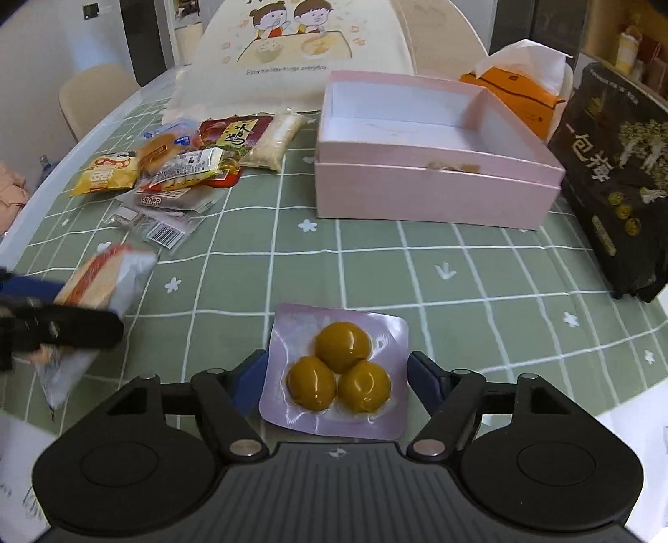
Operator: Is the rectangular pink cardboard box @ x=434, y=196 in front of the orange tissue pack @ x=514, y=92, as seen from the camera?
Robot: yes
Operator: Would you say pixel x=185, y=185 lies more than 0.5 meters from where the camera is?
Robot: no
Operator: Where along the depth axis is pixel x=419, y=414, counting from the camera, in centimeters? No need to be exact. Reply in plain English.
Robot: Relative to the camera, pixel x=419, y=414 sits at a depth of 13 centimeters.
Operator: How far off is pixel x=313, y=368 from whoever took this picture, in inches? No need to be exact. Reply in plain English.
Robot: Pixel x=313, y=368 lies at roughly 5 inches from the camera.
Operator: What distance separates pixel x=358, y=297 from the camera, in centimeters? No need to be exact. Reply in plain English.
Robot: From the lens, pixel x=358, y=297 is about 19 centimeters away.
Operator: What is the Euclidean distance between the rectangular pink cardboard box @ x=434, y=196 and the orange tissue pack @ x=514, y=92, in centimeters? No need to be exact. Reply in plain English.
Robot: Between the rectangular pink cardboard box @ x=434, y=196 and the orange tissue pack @ x=514, y=92, the distance is 26 centimeters.
